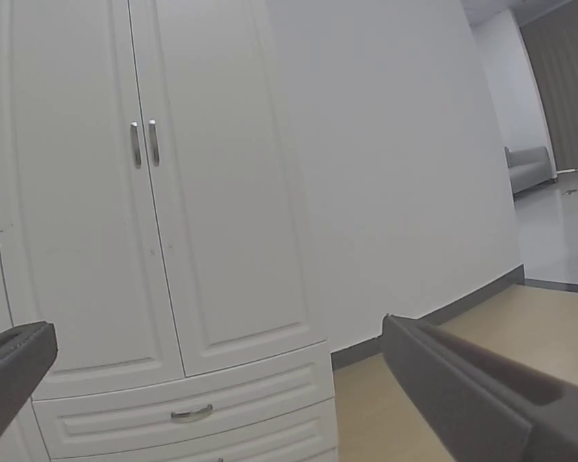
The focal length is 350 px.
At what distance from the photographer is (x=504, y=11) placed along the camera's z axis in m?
4.784

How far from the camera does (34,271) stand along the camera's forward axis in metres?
0.719

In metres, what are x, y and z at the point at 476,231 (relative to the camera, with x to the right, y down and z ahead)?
(1.074, 0.033, 1.998)

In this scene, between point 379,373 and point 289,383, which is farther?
point 379,373

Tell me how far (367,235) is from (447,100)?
3.033 ft

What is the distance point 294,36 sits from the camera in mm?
1505

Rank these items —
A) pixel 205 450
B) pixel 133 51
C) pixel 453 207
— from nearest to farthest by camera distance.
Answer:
pixel 133 51 → pixel 205 450 → pixel 453 207

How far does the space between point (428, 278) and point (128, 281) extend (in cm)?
152.5

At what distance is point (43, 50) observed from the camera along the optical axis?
67.2 centimetres

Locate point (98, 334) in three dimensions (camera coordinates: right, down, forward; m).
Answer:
(-0.447, 0.271, 0.790)

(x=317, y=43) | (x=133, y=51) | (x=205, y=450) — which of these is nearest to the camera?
(x=133, y=51)

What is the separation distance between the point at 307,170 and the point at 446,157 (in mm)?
852

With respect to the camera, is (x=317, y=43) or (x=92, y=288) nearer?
(x=92, y=288)

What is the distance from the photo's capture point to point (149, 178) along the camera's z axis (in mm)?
810

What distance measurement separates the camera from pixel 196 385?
890 mm

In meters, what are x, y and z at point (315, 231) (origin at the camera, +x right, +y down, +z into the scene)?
(0.115, 0.001, 1.571)

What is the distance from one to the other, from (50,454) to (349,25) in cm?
207.5

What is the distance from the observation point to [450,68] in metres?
1.906

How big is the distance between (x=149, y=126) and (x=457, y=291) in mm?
1820

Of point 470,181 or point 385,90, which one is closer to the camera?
point 385,90

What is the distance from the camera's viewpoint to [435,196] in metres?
1.854

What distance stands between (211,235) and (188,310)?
0.197m

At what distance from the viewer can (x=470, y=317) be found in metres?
1.928
